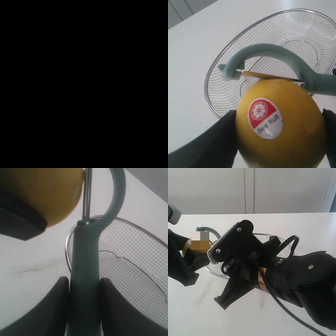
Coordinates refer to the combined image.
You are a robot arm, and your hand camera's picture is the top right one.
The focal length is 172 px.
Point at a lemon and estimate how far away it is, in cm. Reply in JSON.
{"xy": [278, 122], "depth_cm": 9.1}
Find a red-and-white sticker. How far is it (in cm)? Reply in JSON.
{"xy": [265, 117], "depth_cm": 9.2}
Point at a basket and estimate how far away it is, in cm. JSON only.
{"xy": [335, 33], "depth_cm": 37.4}
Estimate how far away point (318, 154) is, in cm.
9.7
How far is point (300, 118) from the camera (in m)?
0.094
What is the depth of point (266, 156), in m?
0.088
